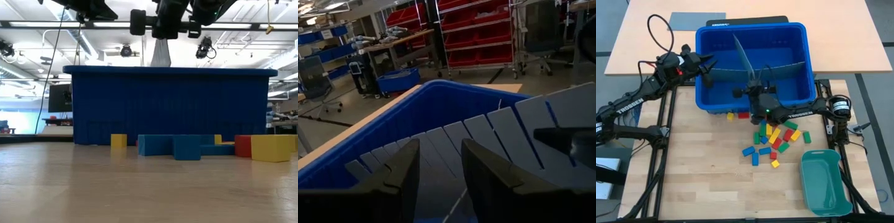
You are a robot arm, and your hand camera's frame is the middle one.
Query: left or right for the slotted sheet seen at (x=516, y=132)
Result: right
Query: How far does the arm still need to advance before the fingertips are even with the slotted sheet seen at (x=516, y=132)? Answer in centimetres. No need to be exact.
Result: 12
